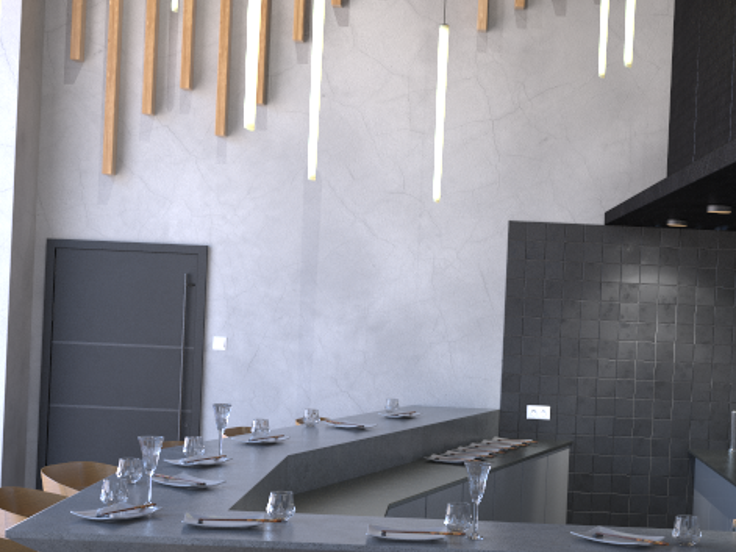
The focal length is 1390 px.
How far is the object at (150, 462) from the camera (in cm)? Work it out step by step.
Opposite edges: (151, 435), (153, 501)
Actual size ≈ 21.3 cm
Size in the image = sqrt((153 - 151)^2 + (501 - 435)^2) = 66 px
Depth = focal length * actual size / size in the image = 1390 * 21.3 / 66 = 448.6 cm
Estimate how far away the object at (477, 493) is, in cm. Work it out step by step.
Opposite edges: (478, 459), (478, 540)
Actual size ≈ 24.5 cm
Size in the image = 540 - 459 = 81 px
Depth = focal length * actual size / size in the image = 1390 * 24.5 / 81 = 420.4 cm
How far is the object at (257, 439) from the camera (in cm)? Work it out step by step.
Opposite edges: (227, 440), (286, 438)
Actual size ≈ 27.8 cm
Size in the image = sqrt((286 - 227)^2 + (440 - 438)^2) = 59 px
Depth = focal length * actual size / size in the image = 1390 * 27.8 / 59 = 654.9 cm
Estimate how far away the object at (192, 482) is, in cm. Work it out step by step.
Opposite edges: (150, 477), (222, 484)
Actual size ≈ 26.3 cm
Size in the image = sqrt((222 - 150)^2 + (484 - 477)^2) = 72 px
Depth = focal length * actual size / size in the image = 1390 * 26.3 / 72 = 507.7 cm
